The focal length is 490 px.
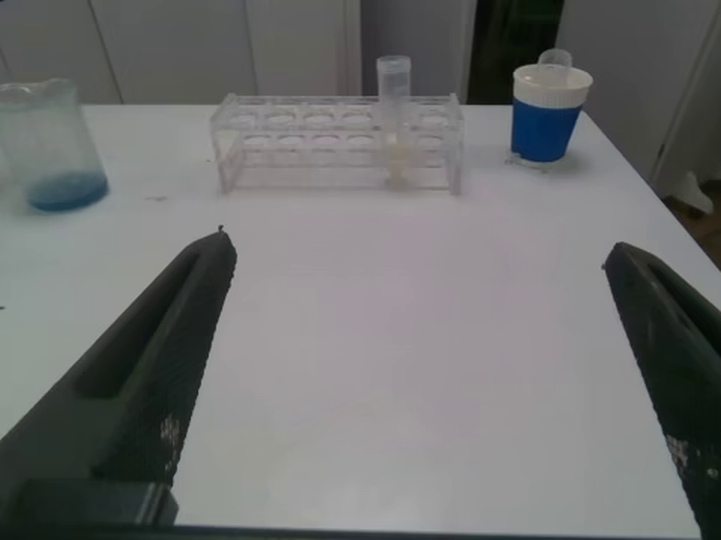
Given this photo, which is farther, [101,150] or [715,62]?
[715,62]

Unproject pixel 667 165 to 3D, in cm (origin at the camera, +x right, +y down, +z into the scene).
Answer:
(101.3, -34.4, 156.0)

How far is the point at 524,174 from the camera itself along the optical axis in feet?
1.672

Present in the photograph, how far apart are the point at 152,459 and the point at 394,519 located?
0.631 ft

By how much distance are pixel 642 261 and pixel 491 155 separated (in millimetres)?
470

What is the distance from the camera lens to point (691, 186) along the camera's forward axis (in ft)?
5.401

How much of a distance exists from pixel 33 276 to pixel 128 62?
1.194 metres

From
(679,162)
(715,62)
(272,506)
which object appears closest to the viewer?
(272,506)

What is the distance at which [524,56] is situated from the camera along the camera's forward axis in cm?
245.8

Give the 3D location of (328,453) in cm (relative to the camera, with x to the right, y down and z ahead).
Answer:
(-1.8, 10.3, 27.2)

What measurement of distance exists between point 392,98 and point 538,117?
0.152m

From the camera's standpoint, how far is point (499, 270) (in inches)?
15.26

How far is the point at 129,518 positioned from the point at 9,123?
18.64 inches

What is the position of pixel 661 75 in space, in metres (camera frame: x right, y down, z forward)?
(0.896, -0.578, 1.409)

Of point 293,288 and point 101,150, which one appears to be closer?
point 293,288

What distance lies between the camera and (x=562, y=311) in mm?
350

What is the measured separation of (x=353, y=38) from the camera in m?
1.063

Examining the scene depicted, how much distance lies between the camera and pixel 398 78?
458mm

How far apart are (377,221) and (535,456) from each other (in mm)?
250

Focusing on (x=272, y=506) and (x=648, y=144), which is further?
(x=648, y=144)

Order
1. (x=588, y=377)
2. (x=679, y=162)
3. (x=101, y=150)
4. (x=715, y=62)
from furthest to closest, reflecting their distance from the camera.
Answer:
1. (x=679, y=162)
2. (x=715, y=62)
3. (x=101, y=150)
4. (x=588, y=377)

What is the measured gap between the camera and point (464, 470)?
260mm

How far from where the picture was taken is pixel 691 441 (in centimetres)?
8.3
